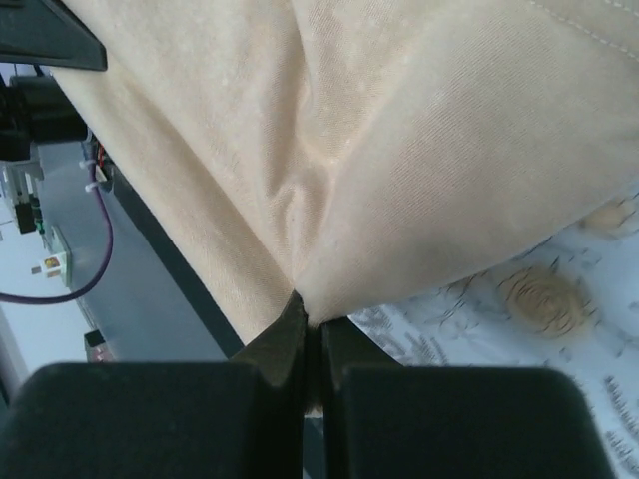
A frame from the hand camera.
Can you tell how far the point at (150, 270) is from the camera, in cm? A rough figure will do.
Approximately 42 cm
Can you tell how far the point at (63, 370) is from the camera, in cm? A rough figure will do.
Approximately 3 cm
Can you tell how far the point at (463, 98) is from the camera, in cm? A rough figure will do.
Approximately 11 cm
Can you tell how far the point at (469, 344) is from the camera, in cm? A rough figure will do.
Approximately 17 cm
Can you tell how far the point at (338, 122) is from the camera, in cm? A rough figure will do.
Approximately 15 cm
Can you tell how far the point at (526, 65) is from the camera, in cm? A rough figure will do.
Approximately 11 cm
